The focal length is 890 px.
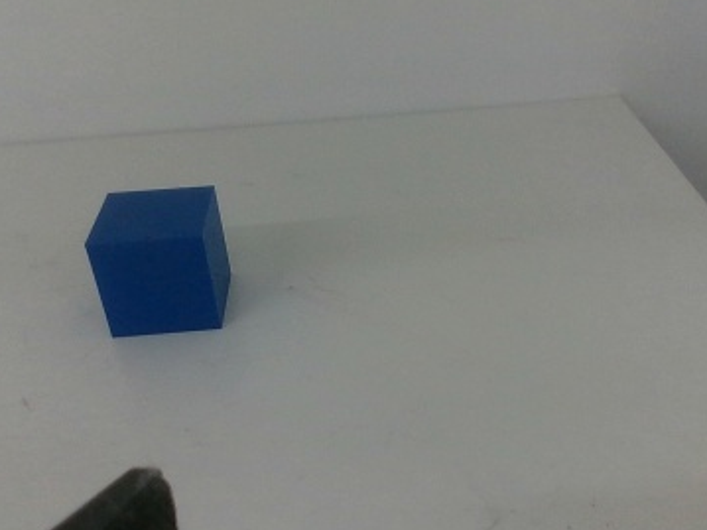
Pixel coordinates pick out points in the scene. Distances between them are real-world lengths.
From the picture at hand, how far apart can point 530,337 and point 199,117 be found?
1.094ft

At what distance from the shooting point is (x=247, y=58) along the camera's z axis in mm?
614

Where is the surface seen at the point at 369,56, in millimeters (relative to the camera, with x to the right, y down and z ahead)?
(11, -143, 616)

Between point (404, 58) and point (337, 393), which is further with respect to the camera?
point (404, 58)

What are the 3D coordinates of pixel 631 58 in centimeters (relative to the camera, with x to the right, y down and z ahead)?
(19.5, -14.5, 62.5)

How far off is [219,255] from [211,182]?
0.141 meters

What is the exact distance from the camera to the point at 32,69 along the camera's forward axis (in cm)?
61.2

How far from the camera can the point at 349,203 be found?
1.712 ft

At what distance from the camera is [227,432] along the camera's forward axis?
1.163ft

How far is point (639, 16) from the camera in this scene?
61.0 centimetres

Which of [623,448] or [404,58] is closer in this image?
[623,448]

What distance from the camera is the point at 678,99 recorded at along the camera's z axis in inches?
25.27

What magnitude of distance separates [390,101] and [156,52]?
162 millimetres

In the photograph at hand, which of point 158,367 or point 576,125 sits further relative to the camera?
point 576,125

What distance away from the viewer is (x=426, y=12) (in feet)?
1.978

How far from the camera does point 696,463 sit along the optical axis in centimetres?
31.8

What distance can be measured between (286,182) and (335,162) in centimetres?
4.0

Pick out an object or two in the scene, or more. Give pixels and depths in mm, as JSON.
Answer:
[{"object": "blue cube", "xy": [160, 261], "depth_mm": 396}]
